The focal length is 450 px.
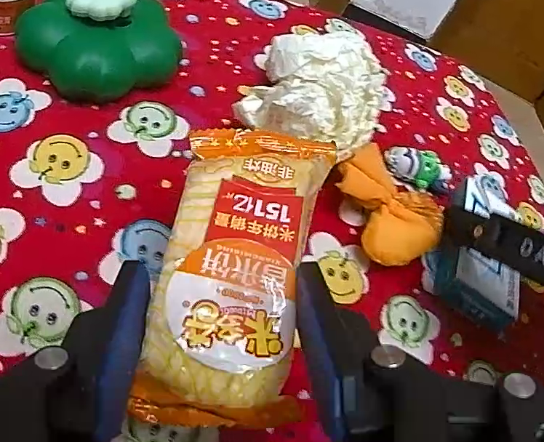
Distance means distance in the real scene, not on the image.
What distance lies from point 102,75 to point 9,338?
0.433 ft

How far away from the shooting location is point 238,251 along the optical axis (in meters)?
0.119

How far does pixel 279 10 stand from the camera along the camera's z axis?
32.5 centimetres

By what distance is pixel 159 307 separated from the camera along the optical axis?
11.1cm

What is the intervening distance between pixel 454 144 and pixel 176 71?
21.2 centimetres

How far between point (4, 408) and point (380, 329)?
0.548 feet

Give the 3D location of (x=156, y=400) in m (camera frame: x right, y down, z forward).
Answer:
(-0.028, 0.046, 0.105)

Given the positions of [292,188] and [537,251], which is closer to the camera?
[292,188]

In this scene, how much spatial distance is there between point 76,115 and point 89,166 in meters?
0.032

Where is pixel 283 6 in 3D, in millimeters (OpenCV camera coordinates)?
(12, -171, 331)

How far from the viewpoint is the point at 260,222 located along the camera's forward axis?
0.126 m

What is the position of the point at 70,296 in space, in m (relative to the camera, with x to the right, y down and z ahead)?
(-0.073, 0.030, 0.153)

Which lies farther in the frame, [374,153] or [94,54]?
[374,153]

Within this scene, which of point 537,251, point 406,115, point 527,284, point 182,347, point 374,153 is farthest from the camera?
point 406,115

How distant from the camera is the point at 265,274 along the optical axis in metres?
0.118

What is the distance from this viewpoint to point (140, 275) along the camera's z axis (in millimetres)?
113

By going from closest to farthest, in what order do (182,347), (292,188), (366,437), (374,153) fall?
(366,437) → (182,347) → (292,188) → (374,153)

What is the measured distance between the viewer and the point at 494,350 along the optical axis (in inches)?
8.64

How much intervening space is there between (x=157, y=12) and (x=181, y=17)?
0.132 feet

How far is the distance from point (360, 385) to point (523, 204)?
298 mm

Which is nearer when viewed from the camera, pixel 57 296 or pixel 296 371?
pixel 57 296

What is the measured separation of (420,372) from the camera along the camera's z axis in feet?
0.258

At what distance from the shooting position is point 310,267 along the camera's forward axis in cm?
12.2
